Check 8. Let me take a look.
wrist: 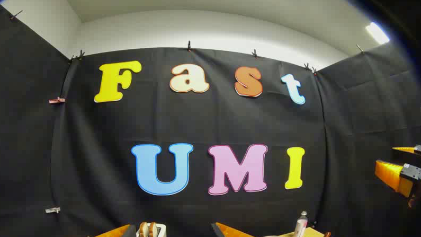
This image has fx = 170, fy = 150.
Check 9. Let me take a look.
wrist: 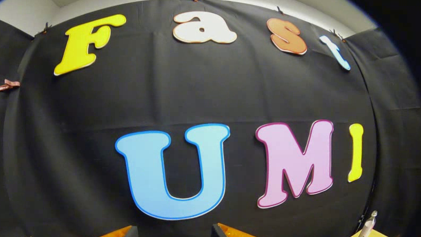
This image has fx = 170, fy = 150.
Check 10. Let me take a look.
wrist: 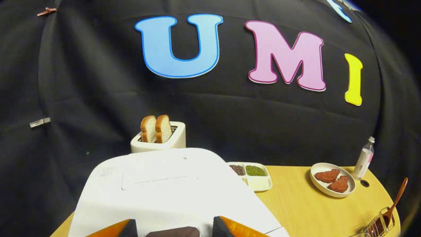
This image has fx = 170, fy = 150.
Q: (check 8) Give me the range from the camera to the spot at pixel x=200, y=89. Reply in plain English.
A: Somewhere near 0.996 m.
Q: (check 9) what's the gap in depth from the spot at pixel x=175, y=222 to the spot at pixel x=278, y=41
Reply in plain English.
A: I'd say 0.212 m.
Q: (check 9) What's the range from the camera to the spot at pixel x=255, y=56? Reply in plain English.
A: It's 0.564 m away.
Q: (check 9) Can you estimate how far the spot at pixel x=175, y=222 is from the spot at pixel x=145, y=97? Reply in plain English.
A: Estimated: 0.424 m.
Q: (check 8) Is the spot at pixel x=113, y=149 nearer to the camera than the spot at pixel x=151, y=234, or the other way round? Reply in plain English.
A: The spot at pixel x=151, y=234, by the look of it.
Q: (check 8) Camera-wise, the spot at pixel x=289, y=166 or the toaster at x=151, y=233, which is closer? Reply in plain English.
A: The toaster at x=151, y=233, I think.
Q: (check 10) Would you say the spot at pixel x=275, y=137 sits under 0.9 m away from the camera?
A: Yes
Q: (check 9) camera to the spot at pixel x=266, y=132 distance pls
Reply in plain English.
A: It's about 0.492 m away.
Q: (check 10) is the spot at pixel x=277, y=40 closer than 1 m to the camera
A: Yes
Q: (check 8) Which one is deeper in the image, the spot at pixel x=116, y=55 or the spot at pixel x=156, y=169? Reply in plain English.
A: The farther one is the spot at pixel x=116, y=55.
